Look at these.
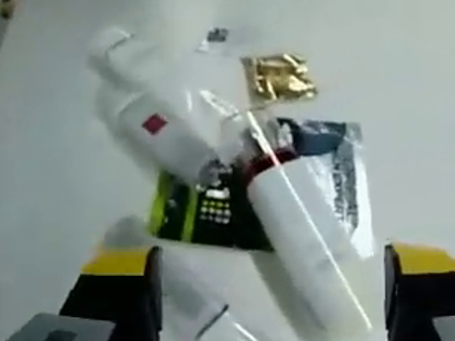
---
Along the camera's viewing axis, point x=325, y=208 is 18.9 centimeters out.
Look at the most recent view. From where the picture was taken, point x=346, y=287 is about 16.9 centimeters away.
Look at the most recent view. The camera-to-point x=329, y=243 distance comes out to 17.9 centimeters.
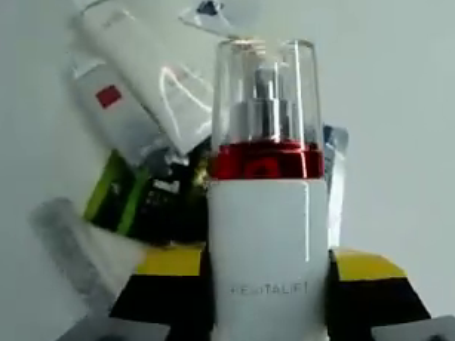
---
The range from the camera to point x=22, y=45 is 23.9 centimeters.
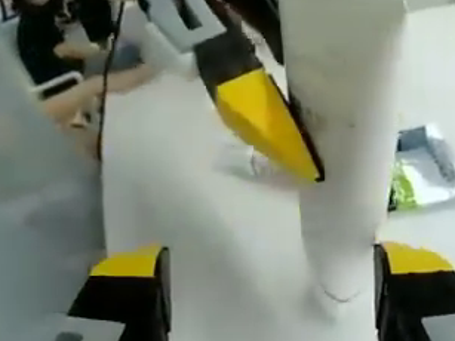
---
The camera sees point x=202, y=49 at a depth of 11.9 centimeters.
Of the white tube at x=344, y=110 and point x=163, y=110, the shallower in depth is the white tube at x=344, y=110.
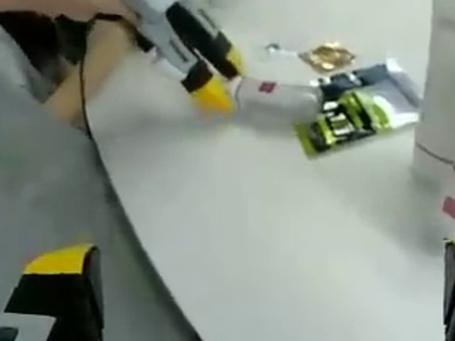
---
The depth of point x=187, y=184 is 29.9 centimeters.
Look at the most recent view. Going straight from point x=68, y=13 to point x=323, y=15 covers 42.7 centimeters.
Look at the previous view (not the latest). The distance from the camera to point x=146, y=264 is 10.0 centimeters.
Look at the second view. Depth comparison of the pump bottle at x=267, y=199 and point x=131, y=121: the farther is point x=131, y=121.
